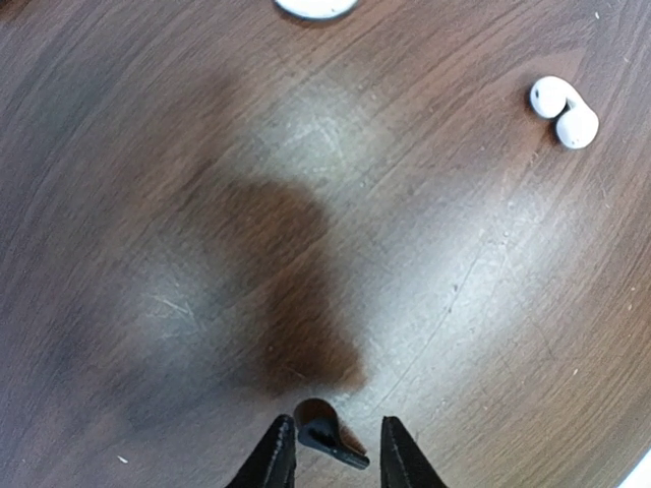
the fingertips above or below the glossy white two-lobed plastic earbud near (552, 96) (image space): below
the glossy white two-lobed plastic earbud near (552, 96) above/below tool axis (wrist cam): up 9.8 centimetres
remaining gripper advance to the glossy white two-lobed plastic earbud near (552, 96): 4.3 centimetres
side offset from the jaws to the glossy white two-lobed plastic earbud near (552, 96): right 7.3 centimetres
